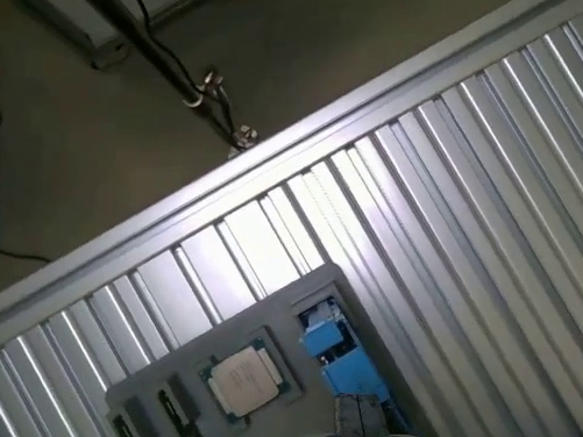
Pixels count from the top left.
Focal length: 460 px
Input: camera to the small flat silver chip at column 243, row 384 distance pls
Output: about 332 mm
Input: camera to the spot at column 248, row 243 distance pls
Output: about 361 mm
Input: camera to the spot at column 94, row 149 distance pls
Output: about 1243 mm
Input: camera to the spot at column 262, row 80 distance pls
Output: about 1208 mm
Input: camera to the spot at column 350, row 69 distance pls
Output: about 1194 mm
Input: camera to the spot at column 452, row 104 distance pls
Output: about 359 mm
